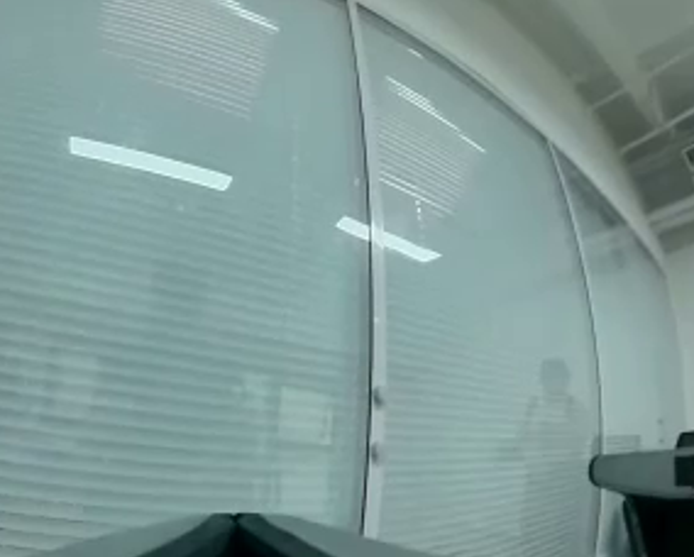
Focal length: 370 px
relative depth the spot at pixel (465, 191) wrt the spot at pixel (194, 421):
57.8 cm
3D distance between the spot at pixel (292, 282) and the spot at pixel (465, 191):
62.7 cm
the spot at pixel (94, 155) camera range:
46.8 cm
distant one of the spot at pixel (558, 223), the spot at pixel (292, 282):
The spot at pixel (558, 223)
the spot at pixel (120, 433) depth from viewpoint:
37.4 cm
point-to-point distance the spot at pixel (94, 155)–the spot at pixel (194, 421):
43.4 cm
